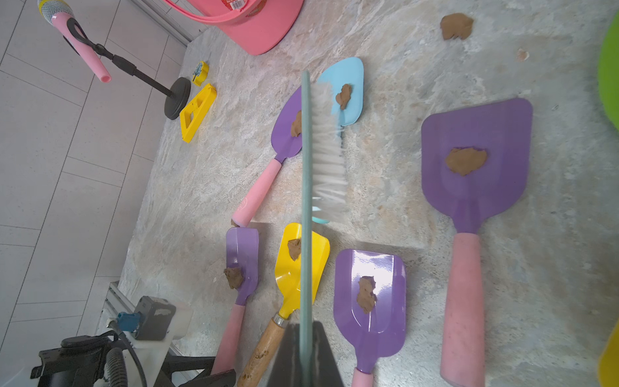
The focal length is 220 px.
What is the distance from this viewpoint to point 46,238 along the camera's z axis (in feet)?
1.664

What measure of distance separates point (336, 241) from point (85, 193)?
689 mm

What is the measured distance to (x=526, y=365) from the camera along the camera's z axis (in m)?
0.154

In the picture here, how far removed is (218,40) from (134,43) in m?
0.262

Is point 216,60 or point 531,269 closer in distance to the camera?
point 531,269

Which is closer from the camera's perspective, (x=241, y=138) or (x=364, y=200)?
(x=364, y=200)

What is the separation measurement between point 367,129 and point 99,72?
57.9 cm

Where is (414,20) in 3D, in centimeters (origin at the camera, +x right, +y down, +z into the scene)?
(12.4, -19.2, 28.0)

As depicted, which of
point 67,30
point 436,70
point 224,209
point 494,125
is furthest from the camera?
point 67,30

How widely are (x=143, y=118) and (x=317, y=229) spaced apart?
0.678 meters

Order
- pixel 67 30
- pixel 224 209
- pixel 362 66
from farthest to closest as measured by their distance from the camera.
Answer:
pixel 67 30 > pixel 224 209 > pixel 362 66

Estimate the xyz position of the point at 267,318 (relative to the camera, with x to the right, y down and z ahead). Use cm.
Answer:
(-5.5, 15.4, 28.4)

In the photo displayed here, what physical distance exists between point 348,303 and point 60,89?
78.5 centimetres

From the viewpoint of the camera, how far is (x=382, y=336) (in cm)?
19.4

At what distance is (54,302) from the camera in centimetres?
51.8

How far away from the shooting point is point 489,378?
16.1 cm

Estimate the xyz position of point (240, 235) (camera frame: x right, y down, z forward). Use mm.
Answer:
(-105, 59, 329)

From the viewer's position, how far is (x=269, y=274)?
0.989ft

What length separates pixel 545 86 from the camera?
0.194 meters

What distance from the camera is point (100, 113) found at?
0.584m

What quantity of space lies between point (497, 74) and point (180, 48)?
0.853 metres

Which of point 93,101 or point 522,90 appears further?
point 93,101

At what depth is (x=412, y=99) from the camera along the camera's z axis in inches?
10.00
